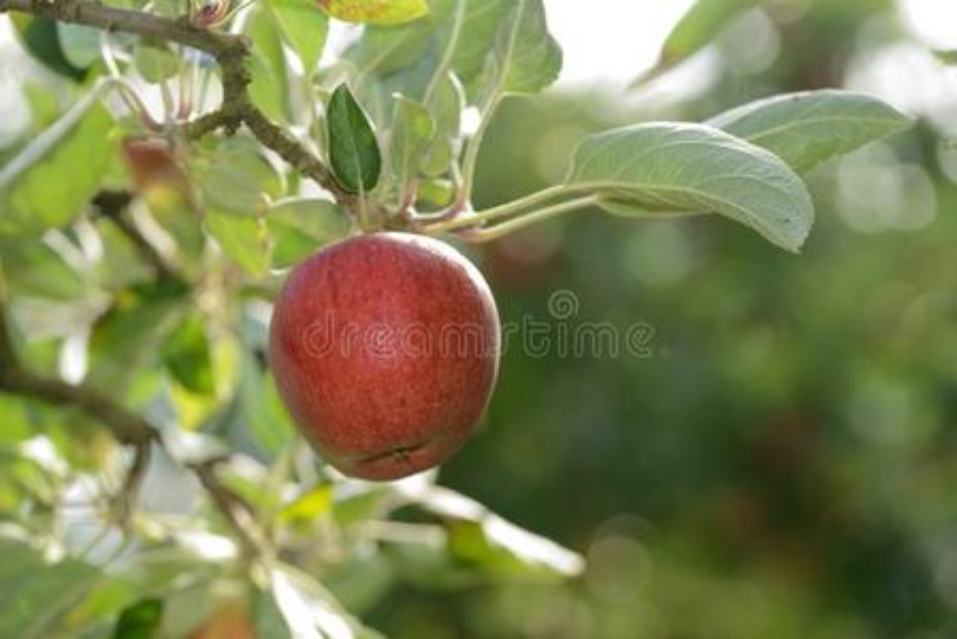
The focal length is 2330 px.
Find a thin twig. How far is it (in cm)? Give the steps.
Location: (231, 510)
Opposite edges: (201, 463), (263, 554)
Size in pixels = sqrt((263 - 201)^2 + (554 - 463)^2) = 110 px
Physical size ≈ 4.2 cm
Depth = focal length * physical size / size in pixels = 2330 * 4.2 / 110 = 89.0 cm
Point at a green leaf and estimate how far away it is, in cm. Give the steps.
Location: (695, 177)
Opposite edges: (576, 150), (813, 205)
Size in pixels = sqrt((813 - 576)^2 + (205 - 150)^2) = 243 px
Physical size ≈ 7.0 cm
Depth = focal length * physical size / size in pixels = 2330 * 7.0 / 243 = 67.1 cm
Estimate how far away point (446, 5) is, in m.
0.772
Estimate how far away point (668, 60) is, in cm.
77.8
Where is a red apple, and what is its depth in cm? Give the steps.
Location: (386, 352)
Opposite edges: (380, 480), (391, 233)
Size in pixels = sqrt((391 - 380)^2 + (480 - 233)^2) = 247 px
Physical size ≈ 7.3 cm
Depth = focal length * physical size / size in pixels = 2330 * 7.3 / 247 = 68.9 cm
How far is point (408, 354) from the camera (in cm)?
68.0
